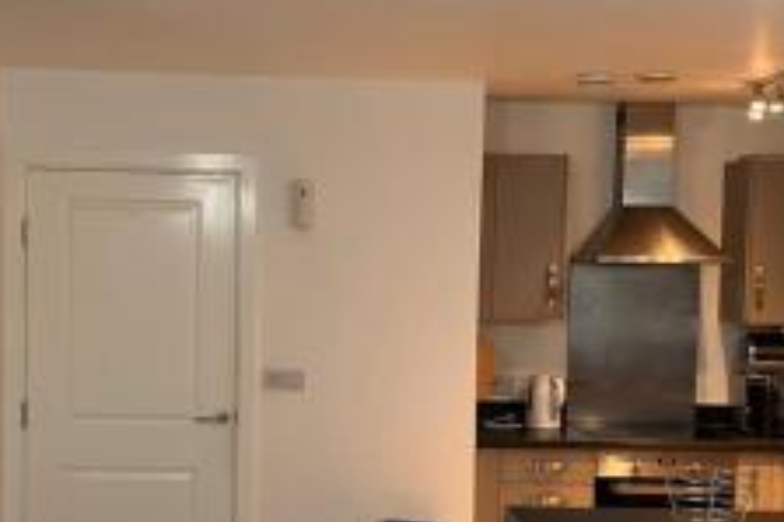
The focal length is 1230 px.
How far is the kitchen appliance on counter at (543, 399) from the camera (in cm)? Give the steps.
Endpoints: (548, 372), (543, 433)
True size: about 26.6 cm
Size in pixels = sqrt((548 - 543)^2 + (433 - 372)^2) = 61 px
Distance from the camera = focal length * true size / size in pixels = 1230 * 26.6 / 61 = 536.4 cm
